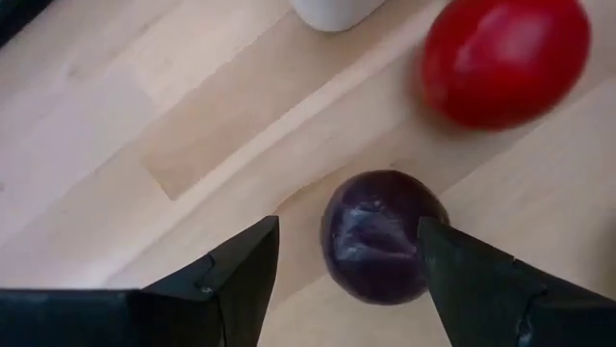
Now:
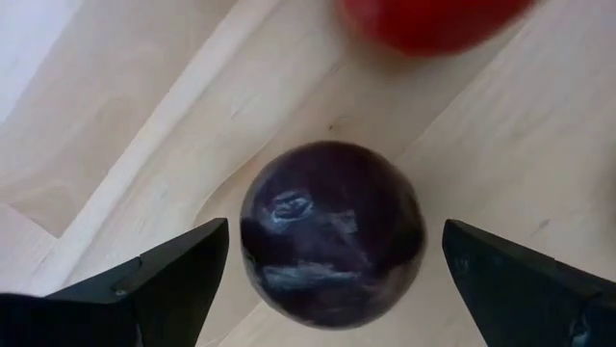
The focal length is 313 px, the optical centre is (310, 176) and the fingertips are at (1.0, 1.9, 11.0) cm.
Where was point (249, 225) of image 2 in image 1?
[337, 212]
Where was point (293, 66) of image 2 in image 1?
[372, 119]
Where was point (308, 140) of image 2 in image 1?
[378, 168]
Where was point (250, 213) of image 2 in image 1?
[340, 205]
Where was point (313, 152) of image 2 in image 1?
[385, 174]
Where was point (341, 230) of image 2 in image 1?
[398, 226]
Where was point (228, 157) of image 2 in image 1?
[312, 169]
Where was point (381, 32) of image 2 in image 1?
[444, 106]
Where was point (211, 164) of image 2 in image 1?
[299, 170]
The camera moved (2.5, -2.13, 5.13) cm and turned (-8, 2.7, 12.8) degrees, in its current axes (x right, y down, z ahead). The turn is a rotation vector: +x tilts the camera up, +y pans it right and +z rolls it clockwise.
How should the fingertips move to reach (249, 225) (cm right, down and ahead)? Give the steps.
In image 1: (337, 212)
Lens distortion: small
Corrected for the turn = (337, 212) rotated by (8, -2.7, -12.8) degrees = (325, 163)
Shift in x = 325 - 249 = 76 px
Pixels from centre = 325 - 310 = 15 px
Depth = (focal length × move right - pixels from centre × move ahead) / shift = (313 × 2.5 - 15 × 5.13) / 76 = (782.5 - 76.95) / 76 = 705.55 / 76 = 9.3 cm
Right of the camera = (x - centre x) × depth / focal length = (249 - 310) × 9.3 / 313 = -1.8 cm
Down from the camera = (y - centre y) × depth / focal length = (225 - 176) × 9.3 / 313 = 1.5 cm
Offset = (right, down, depth) - fingertips = (-1.8, 1.5, 9.3) - (1.0, 1.9, 11.0) = (-2.8, -0.4, -1.7) cm
Between the fingers? maybe
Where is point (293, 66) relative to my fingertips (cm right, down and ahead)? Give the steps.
In image 1: (372, 119)
Lens distortion: small
Corrected for the turn = (372, 119) rotated by (8, -2.7, -12.8) degrees = (339, 62)
Shift in x = 339 - 293 = 46 px
Pixels from centre = 339 - 310 = 29 px
Depth = (focal length × move right - pixels from centre × move ahead) / shift = (313 × 2.5 - 29 × 5.13) / 46 = (782.5 - 148.77) / 46 = 633.73 / 46 = 13.8 cm
Right of the camera = (x - centre x) × depth / focal length = (293 - 310) × 13.8 / 313 = -0.7 cm
Down from the camera = (y - centre y) × depth / focal length = (66 - 176) × 13.8 / 313 = -4.8 cm
Offset = (right, down, depth) - fingertips = (-0.7, -4.8, 13.8) - (1.0, 1.9, 11.0) = (-1.7, -6.7, 2.8) cm
Between the fingers? no
